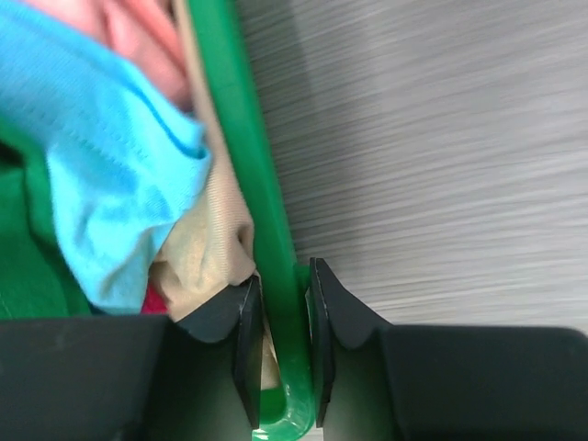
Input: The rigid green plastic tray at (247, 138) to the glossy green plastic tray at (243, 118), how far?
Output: 0.5 cm
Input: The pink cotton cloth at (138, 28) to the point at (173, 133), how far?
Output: 3.5 cm
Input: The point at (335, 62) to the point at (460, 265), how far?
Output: 10.4 cm
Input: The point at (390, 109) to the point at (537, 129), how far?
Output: 5.7 cm
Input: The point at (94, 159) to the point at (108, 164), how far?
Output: 0.5 cm
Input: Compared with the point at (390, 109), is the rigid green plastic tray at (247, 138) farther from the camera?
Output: no
